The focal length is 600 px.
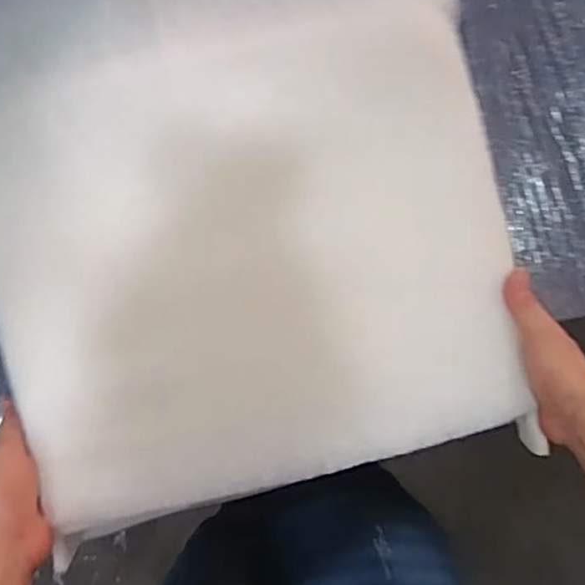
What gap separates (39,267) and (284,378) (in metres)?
0.235

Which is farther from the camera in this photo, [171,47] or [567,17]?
[567,17]

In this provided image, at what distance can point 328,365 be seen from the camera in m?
0.550

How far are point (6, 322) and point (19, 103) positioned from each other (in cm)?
19.0

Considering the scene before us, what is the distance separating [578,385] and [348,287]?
0.198 m

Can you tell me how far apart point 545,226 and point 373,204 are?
21.2 cm

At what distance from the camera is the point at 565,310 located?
640mm

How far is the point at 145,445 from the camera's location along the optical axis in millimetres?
519

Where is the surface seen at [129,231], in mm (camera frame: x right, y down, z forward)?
(-144, -55, 509)

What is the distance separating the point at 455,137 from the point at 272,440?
31.0 cm

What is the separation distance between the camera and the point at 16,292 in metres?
0.501

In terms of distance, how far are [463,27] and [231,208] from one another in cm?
30.4

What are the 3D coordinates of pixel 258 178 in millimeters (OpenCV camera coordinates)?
(-32, -103, 522)

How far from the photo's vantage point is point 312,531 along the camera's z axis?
2.097 feet

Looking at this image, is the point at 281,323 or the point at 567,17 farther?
the point at 567,17

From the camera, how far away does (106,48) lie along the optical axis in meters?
0.497

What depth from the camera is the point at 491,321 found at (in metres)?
0.552

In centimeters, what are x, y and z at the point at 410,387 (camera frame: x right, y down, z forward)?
(10.0, 7.9, 54.6)

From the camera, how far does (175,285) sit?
52.5cm

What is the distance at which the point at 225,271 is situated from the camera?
21.04 inches
